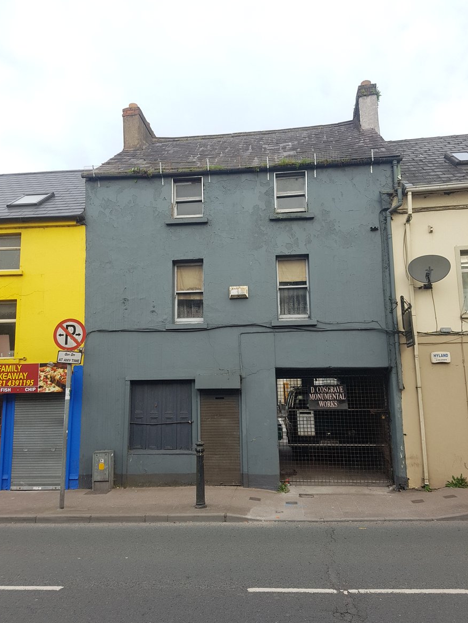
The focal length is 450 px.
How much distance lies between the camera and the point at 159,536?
7253mm

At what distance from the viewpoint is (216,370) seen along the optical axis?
10847 millimetres

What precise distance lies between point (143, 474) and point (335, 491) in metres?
4.51

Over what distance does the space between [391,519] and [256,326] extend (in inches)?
197

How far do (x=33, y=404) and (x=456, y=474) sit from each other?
10162 mm

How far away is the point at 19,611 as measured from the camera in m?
4.66

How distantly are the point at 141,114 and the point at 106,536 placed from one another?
11731 mm

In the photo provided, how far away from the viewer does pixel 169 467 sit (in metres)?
10.6

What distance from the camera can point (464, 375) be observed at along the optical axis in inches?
406

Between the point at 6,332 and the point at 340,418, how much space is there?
885 cm

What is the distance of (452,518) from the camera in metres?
8.04

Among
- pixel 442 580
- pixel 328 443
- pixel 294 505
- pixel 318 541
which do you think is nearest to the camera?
pixel 442 580

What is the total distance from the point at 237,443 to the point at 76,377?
14.2 feet

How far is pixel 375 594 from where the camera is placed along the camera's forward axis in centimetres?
494

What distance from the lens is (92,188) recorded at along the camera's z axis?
11.9 metres

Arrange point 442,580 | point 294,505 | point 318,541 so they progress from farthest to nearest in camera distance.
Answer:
point 294,505 → point 318,541 → point 442,580

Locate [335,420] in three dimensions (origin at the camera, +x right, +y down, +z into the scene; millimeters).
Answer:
(2445, 2645, 10788)

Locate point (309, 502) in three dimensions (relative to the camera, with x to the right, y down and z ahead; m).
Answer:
(1.57, 3.99, 9.32)

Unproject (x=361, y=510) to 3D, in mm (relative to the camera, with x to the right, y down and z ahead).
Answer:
(2451, 3838, 8599)

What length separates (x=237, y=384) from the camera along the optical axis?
10.6 m

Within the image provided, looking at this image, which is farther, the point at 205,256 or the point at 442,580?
the point at 205,256

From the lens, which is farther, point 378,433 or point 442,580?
point 378,433
